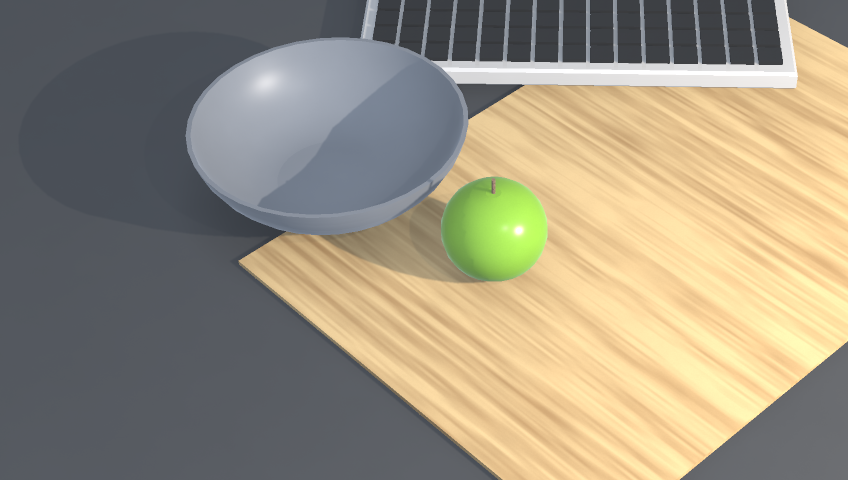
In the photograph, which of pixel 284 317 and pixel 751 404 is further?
pixel 284 317

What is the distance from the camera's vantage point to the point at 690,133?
107.0cm

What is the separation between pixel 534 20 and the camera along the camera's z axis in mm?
1145

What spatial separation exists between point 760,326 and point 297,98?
0.346 meters

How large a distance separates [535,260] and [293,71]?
0.233m

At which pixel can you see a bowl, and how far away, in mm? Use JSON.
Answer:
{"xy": [327, 134], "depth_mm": 1077}

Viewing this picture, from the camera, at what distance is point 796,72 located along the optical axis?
1.092 metres

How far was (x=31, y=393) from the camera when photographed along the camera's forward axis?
93.0 cm

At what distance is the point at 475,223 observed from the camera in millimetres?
939

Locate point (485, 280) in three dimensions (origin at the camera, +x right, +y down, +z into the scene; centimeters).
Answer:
(3.7, 2.4, 96.1)

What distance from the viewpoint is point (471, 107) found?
1.104 m

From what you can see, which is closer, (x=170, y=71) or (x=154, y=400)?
(x=154, y=400)

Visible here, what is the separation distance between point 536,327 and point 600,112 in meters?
0.204

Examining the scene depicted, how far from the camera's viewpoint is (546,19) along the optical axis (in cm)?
114.0

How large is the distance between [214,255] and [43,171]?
149mm

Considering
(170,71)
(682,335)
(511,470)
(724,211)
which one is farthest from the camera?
(170,71)

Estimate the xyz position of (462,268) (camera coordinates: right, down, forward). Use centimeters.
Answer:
(2.3, 1.7, 95.7)

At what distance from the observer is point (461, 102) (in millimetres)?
1024
